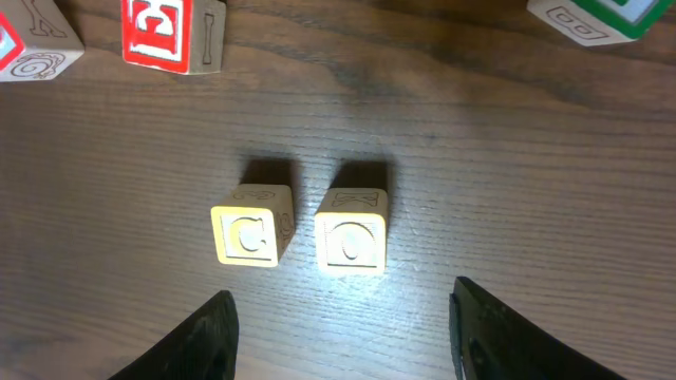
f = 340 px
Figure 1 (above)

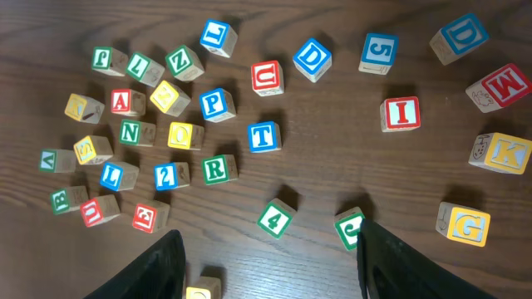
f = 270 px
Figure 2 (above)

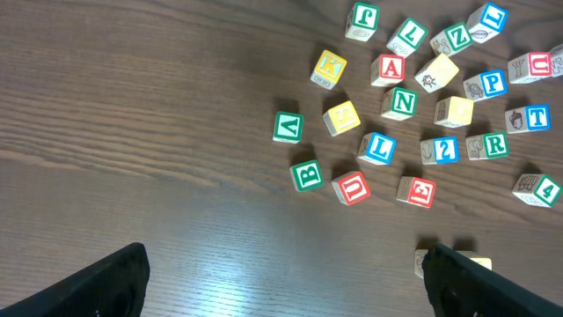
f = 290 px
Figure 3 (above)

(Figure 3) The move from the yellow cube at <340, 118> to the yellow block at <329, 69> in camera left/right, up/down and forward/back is 0.5 inches left, 2.2 inches up and 0.1 inches forward.
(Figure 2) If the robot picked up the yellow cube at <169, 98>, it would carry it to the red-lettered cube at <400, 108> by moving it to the right in the frame.
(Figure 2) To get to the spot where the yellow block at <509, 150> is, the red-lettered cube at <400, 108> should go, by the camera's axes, 3.3 inches right, 1.6 inches down and 1.0 inches back.
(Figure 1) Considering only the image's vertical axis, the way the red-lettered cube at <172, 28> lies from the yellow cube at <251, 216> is up.
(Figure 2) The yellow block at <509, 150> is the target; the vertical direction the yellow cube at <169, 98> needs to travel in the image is down.
